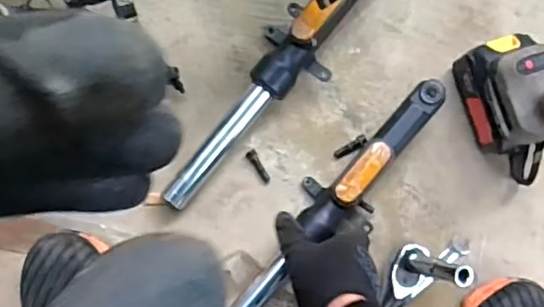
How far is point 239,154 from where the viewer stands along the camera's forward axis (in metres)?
0.612

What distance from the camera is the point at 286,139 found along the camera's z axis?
0.627m

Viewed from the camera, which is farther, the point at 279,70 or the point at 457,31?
the point at 457,31

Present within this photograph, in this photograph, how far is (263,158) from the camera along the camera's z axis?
0.619m

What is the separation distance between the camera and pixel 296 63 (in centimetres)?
59.5

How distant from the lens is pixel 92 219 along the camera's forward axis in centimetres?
58.4

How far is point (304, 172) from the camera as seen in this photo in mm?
625

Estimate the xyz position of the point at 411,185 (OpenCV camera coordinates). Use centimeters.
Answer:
(15.1, 3.5, 63.9)

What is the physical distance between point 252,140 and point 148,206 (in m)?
0.125

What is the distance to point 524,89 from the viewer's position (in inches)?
22.37

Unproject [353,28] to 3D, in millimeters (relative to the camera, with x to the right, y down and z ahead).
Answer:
(89, -136, 649)

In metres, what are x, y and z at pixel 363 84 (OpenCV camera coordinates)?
(0.099, -0.074, 0.643)

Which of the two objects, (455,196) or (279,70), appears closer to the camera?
(279,70)

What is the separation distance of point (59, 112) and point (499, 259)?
2.084 ft

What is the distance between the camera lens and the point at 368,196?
627 mm

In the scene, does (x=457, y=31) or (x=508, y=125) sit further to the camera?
(x=457, y=31)

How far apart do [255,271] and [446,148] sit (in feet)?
0.807

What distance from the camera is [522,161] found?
2.130ft

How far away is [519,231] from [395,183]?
0.501 feet

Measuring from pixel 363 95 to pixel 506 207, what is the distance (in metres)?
0.203

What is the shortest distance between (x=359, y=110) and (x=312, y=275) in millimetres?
226
